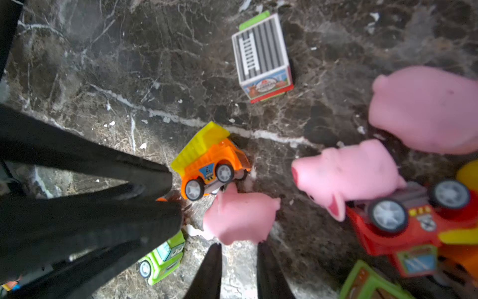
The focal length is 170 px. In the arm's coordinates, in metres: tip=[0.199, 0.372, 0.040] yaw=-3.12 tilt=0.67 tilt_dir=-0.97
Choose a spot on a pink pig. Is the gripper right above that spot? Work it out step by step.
Pink pig: pixel (352, 172)
Where the gripper would land: (237, 249)
Offset right in the picture ~ 0.057 m
Offset up in the picture ~ 0.041 m
Picture right, in the arm's axes = (cos(yaw), sin(yaw)) = (cos(-3.12), sin(-3.12)) = (-1.000, -0.022)
Picture up, in the arm's axes = (-sin(yaw), cos(yaw)) = (0.022, -1.000)
Move = offset right * picture right + offset up * picture up = 0.057 * (-1.000, -0.022) + 0.041 * (0.022, -1.000) = (-0.056, -0.042) m
Target = tip + move = (0.199, 0.372) + (-0.056, -0.042) = (0.143, 0.330) m
Distance to move = sqrt((-0.056)**2 + (-0.042)**2) = 0.070 m
Lined up (within 0.02 m)? 0.070 >= 0.02, so no
